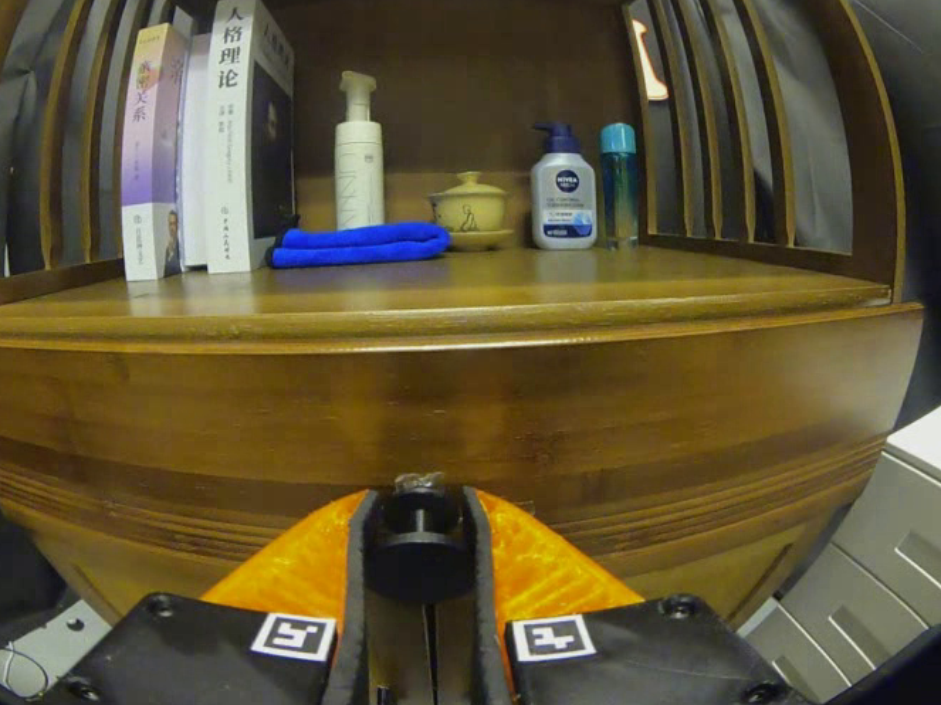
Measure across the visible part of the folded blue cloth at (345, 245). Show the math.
Physical span ≈ 13.2 cm
Edges: (275, 250), (449, 240)
Span in pixels = √((449 − 275)² + (250 − 240)²) = 174 px
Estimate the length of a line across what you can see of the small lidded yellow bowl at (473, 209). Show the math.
Physical span ≈ 6.7 cm
Edges: (433, 214), (506, 209)
Span in pixels = √((506 − 433)² + (214 − 209)²) = 73 px
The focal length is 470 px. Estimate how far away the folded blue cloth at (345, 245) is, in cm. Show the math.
Depth = focal length × physical span / span in pixels = 470 × 13.2 / 174 = 35.7 cm
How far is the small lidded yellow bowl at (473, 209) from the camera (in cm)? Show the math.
Depth = focal length × physical span / span in pixels = 470 × 6.7 / 73 = 43.1 cm
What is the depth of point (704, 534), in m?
0.158
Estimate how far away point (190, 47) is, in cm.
30.1
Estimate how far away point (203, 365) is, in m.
0.154
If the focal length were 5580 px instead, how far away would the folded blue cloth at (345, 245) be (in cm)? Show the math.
Depth = focal length × physical span / span in pixels = 5580 × 13.2 / 174 = 423.3 cm
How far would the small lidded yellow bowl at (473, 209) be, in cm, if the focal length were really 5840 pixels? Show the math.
Depth = focal length × physical span / span in pixels = 5840 × 6.7 / 73 = 536.0 cm
